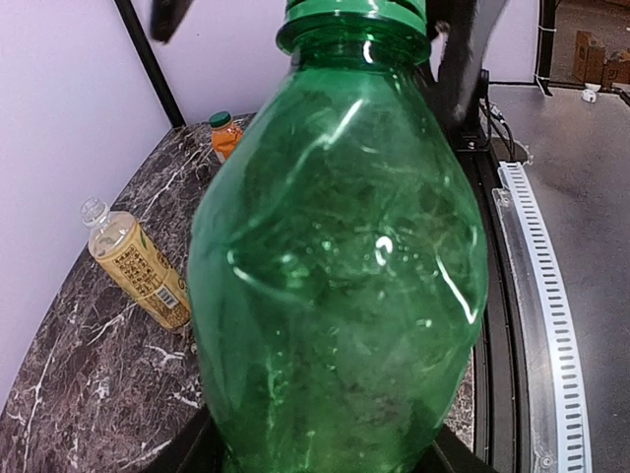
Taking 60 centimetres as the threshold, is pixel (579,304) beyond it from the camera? no
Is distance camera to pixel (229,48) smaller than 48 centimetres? no
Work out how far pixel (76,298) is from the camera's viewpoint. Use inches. 20.2 inches, roughly.
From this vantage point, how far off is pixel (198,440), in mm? Estimated at 68 millimetres.
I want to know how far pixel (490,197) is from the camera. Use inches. Depth: 17.5 inches.
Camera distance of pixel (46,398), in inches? About 14.8 inches from the camera.
